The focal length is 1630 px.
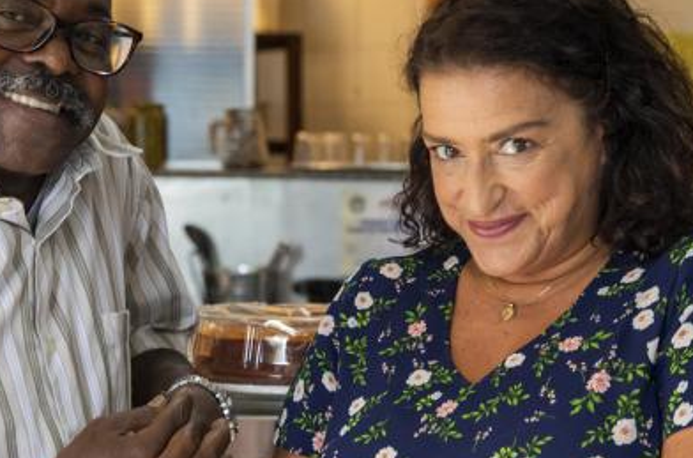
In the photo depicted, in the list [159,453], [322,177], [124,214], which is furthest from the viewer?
[322,177]

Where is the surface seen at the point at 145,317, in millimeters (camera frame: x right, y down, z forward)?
(-259, 114, 2106)

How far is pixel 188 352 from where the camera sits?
2.20 meters

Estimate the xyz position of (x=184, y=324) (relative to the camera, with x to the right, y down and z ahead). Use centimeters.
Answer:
(-21, 13, 215)

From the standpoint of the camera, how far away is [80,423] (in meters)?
1.74

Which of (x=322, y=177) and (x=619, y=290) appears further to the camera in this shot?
(x=322, y=177)

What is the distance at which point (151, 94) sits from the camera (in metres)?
5.55

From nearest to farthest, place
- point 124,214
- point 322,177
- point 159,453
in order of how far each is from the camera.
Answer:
point 159,453
point 124,214
point 322,177

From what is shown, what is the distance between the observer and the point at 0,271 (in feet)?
5.59

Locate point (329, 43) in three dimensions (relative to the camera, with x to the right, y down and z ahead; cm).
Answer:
(-6, -69, 613)

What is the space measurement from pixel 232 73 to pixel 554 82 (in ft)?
13.0

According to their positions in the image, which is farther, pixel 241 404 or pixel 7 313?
pixel 241 404

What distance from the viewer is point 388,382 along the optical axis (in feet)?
5.76

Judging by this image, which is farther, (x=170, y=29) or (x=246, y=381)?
(x=170, y=29)

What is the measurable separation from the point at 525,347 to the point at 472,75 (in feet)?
0.94

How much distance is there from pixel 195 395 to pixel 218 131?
3654 millimetres

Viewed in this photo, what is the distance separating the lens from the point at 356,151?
5.56 metres

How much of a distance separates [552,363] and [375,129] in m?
4.38

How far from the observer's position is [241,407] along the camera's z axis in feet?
6.86

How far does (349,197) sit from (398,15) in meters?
0.96

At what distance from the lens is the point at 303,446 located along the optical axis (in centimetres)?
182

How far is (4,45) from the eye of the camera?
166 cm

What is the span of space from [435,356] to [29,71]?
0.52 meters
